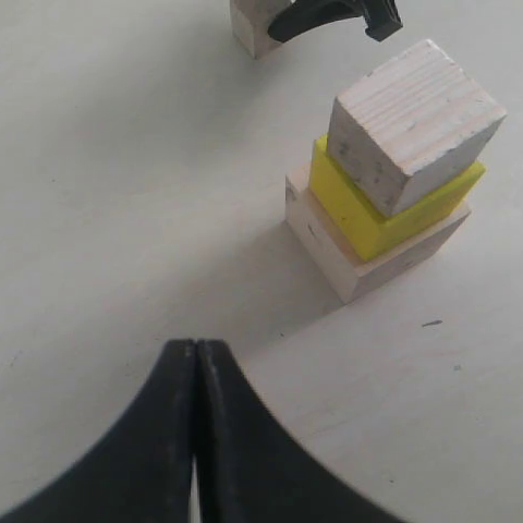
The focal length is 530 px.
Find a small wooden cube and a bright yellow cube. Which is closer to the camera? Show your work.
Small wooden cube: pixel (411, 125), depth ≈ 22.7 cm
Bright yellow cube: pixel (373, 233), depth ≈ 27.8 cm
Compare the depths: 22.7 < 27.8
Closer: small wooden cube
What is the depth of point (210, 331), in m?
0.40
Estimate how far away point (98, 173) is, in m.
0.46
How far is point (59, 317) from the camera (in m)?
0.42
